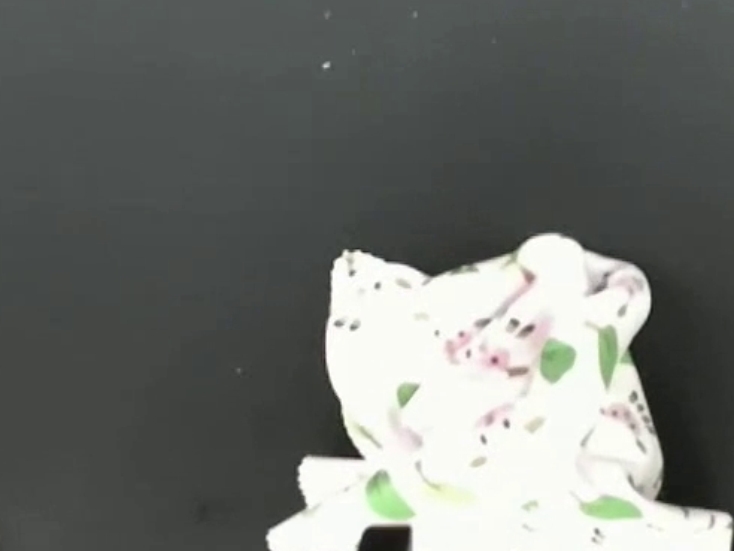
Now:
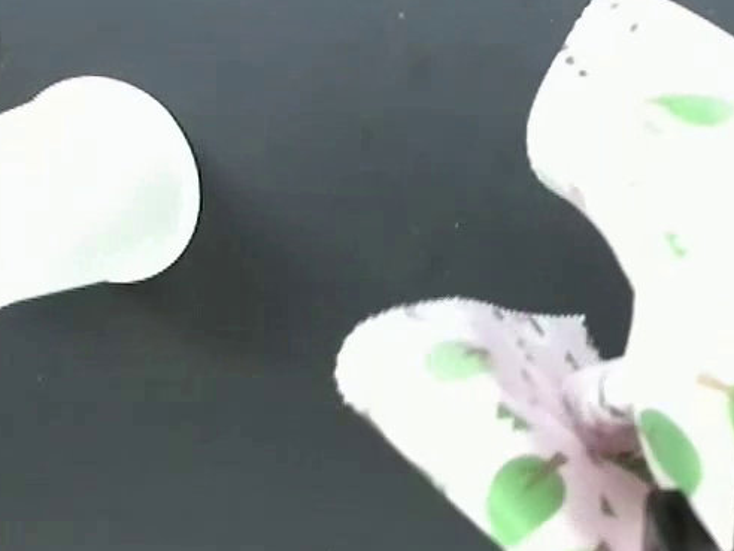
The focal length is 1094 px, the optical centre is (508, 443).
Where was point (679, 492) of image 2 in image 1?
moved
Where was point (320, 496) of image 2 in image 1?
out of view
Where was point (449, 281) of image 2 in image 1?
out of view
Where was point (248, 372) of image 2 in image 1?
out of view
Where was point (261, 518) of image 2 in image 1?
out of view
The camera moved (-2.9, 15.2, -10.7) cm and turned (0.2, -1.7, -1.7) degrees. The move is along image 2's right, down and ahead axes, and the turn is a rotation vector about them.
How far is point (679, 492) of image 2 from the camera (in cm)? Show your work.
In image 1: it moved, so can't triangulate
Depth: about 16.5 cm
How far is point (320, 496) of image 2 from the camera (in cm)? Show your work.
In image 1: out of view, so can't triangulate
Depth: about 54.1 cm
